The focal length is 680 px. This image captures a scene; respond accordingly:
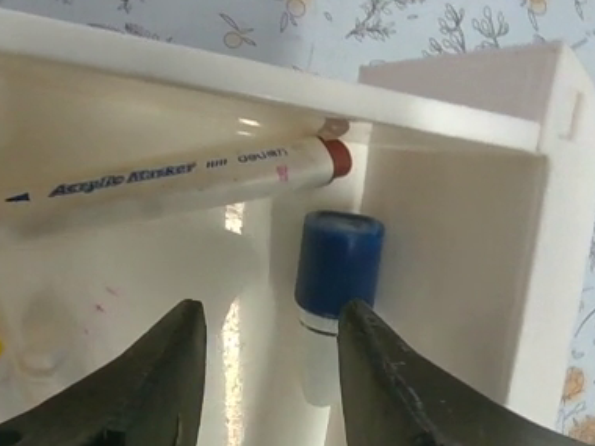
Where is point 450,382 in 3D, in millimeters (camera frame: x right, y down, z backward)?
(21, 23, -96)

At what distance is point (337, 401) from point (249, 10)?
0.218 meters

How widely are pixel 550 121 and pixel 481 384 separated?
5.6 cm

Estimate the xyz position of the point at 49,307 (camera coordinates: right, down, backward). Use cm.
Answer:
(-5.9, 2.0, -15.7)

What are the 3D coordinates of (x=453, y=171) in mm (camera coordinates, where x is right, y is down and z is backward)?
(34, -11, -149)

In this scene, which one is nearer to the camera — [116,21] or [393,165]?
[393,165]

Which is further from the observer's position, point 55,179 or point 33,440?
point 55,179

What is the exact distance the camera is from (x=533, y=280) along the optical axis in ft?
0.433

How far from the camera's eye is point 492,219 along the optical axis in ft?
0.457

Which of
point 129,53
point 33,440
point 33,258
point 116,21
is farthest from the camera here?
point 116,21

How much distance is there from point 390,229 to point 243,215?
37 mm

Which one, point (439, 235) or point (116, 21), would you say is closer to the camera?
point (439, 235)

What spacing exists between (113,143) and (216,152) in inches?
0.94

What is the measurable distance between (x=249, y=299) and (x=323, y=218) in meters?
0.031

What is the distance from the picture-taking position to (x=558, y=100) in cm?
12.5

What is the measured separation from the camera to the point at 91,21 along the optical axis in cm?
31.6

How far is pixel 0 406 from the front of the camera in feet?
0.505

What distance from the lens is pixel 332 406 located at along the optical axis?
0.190 metres

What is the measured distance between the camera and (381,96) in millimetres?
115

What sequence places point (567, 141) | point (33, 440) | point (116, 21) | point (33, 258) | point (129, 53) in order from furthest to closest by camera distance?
point (116, 21) > point (33, 258) > point (567, 141) > point (129, 53) > point (33, 440)

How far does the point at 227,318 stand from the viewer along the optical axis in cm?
17.7

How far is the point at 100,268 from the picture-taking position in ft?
0.532

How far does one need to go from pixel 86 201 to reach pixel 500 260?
8.8cm
